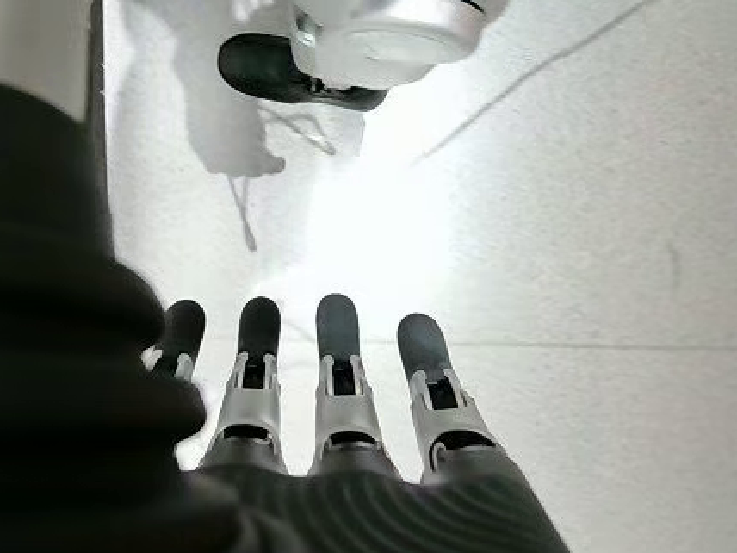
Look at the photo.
The camera sees pixel (417, 143) at a depth of 58.8 cm.
The distance from the camera to pixel (298, 421) is 61.3 cm.
From the camera's viewpoint, the farther of pixel (381, 118) and pixel (624, 366) is pixel (624, 366).
Pixel (446, 312) lies at roughly 63.1 cm from the camera.
